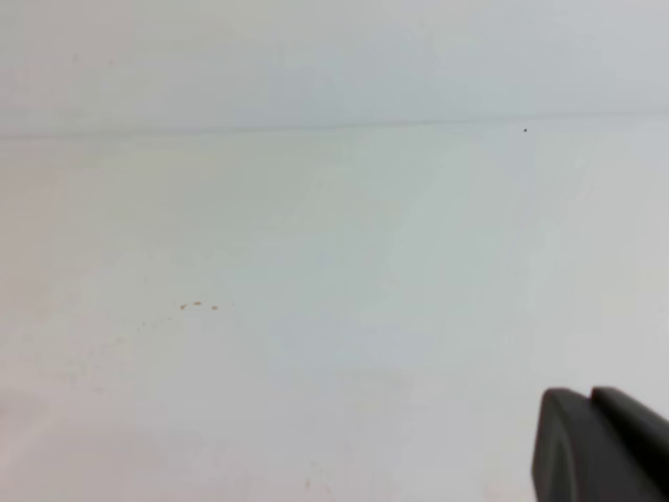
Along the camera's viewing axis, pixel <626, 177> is 18.5 in out.
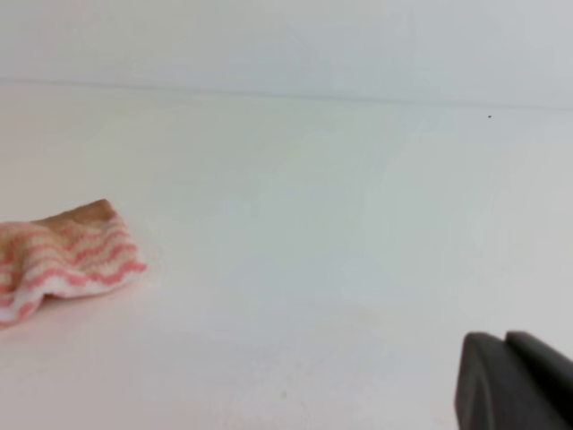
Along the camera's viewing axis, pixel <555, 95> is 21.5 in out.
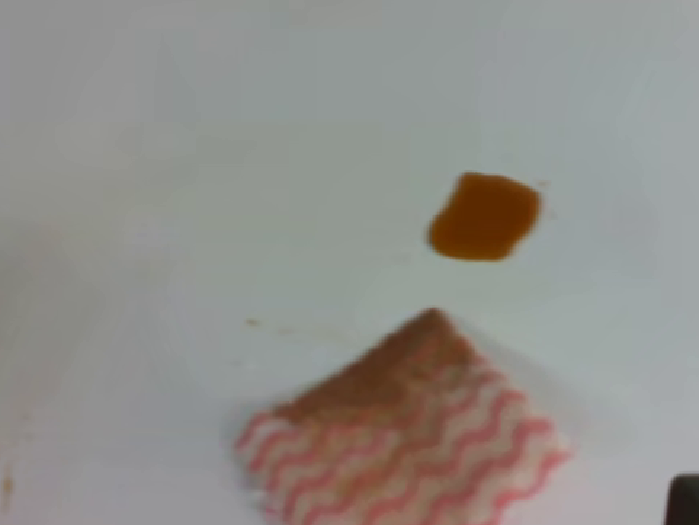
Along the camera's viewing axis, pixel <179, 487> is 14.7 in out.
